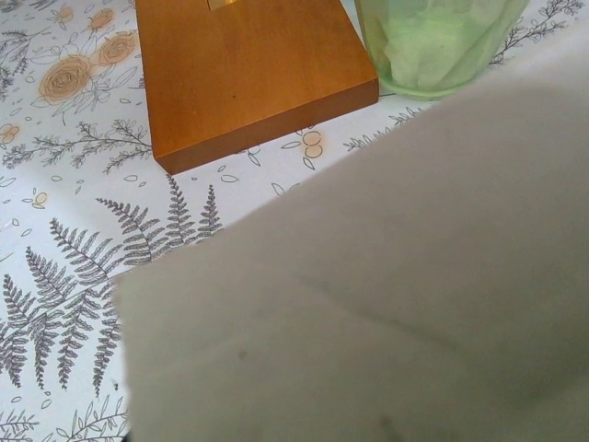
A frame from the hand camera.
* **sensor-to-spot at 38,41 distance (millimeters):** 269
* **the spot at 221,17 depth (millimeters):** 212
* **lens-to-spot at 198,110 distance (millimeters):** 188
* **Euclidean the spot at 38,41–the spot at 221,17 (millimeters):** 162
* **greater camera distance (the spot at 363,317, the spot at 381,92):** spot at 381,92
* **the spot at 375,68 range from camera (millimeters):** 177
